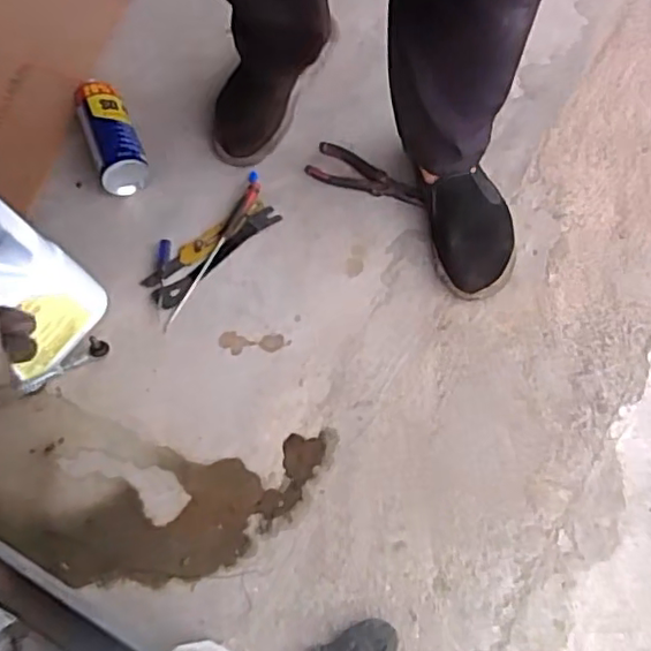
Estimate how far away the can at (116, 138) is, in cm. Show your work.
Opposite edges: (93, 80), (131, 195)
True span ~ 16.7 cm
Span in pixels = sqrt((131 - 93)**2 + (195 - 80)**2) = 121 px
Focal length ~ 650 px
Depth = focal length * true span / span in pixels = 650 * 16.7 / 121 = 89.7 cm
